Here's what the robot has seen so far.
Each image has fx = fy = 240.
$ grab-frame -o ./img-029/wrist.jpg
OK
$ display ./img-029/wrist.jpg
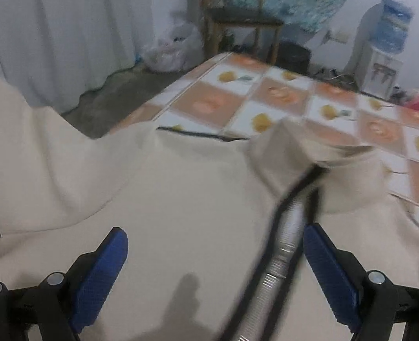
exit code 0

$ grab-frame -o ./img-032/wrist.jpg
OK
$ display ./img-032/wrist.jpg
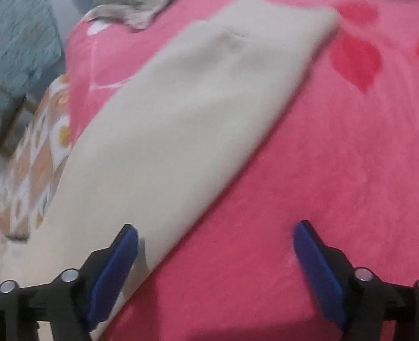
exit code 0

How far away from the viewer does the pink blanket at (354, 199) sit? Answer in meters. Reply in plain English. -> It's about 0.095 m away.
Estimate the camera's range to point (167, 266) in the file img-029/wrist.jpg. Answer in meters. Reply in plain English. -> Depth: 0.192 m.
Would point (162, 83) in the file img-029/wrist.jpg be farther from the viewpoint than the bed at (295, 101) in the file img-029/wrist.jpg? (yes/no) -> yes
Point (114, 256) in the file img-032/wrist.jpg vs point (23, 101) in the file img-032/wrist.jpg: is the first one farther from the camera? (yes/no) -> no
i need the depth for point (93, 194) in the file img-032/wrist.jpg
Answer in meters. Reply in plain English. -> That's 0.162 m.
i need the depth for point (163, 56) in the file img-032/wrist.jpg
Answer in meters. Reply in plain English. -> I'd estimate 0.178 m.
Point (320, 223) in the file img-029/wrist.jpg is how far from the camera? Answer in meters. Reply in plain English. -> Estimated at 0.227 m.
